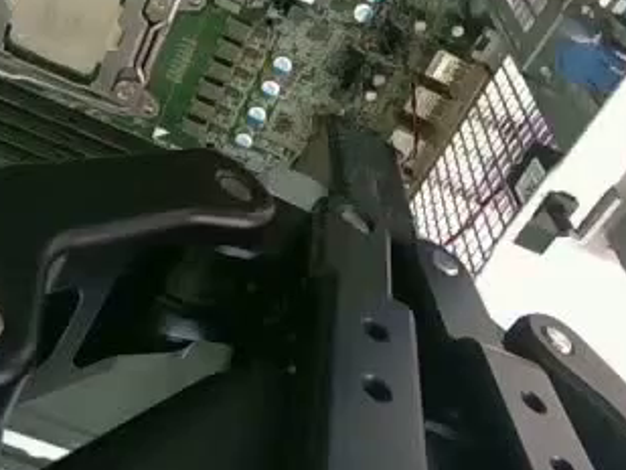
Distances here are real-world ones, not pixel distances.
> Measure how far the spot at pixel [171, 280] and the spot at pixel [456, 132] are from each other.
23.4 cm
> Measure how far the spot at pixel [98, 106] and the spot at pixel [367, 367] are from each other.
29.9 cm
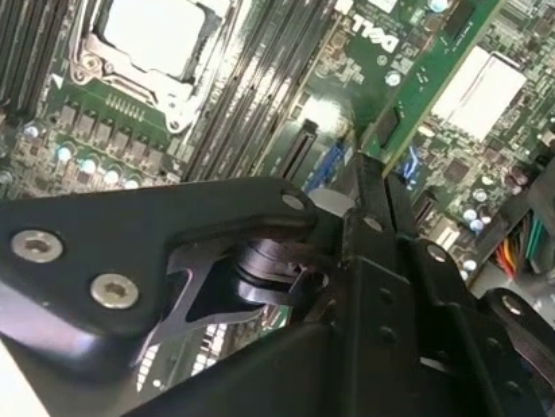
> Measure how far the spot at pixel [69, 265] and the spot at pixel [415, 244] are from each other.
8.1 cm
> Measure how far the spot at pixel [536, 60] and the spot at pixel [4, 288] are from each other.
27.6 cm
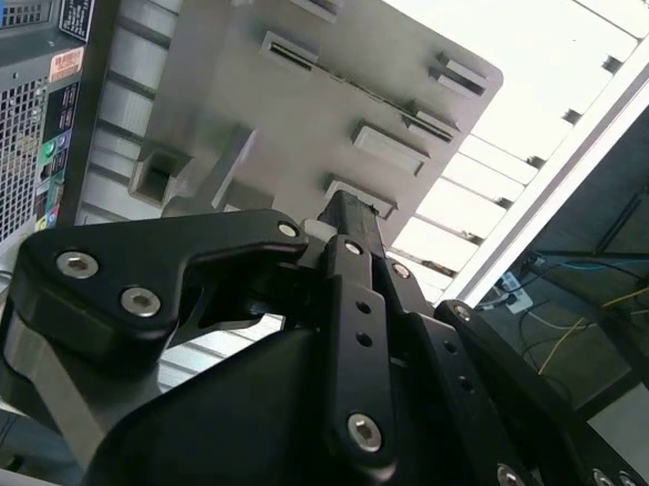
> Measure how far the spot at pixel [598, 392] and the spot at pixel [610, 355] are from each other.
19.6 cm
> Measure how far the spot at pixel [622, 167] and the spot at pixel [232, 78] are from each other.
120.6 cm
